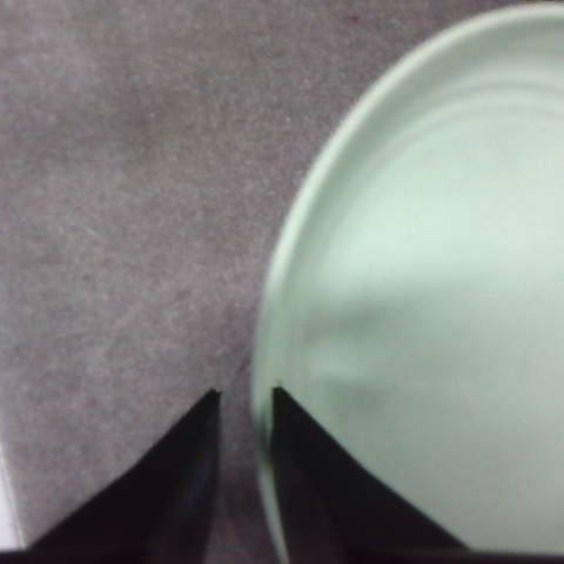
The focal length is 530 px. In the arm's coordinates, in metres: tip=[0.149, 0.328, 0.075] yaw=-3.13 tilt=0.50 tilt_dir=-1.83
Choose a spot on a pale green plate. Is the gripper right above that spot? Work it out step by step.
Pale green plate: at (435, 322)
Going straight down, the gripper lands at: (241, 401)
Error right in the picture ≈ 0.060 m
Error up in the picture ≈ 0.021 m
Picture right, in the arm's axes = (cos(yaw), sin(yaw)) = (cos(-3.13), sin(-3.13)) = (-1.000, -0.012)
Picture up, in the arm's axes = (-sin(yaw), cos(yaw)) = (0.012, -1.000)
Move = error right × picture right + error up × picture up = 0.060 × (-1.000, -0.012) + 0.021 × (0.012, -1.000) = (-0.060, -0.022) m
New position = tip + move = (0.149, 0.328) + (-0.060, -0.022) = (0.089, 0.306) m
Length of the move = √((-0.060)² + (-0.022)²) = 0.064 m
Lined up (within 0.02 m)? 0.064 ≥ 0.02, so no
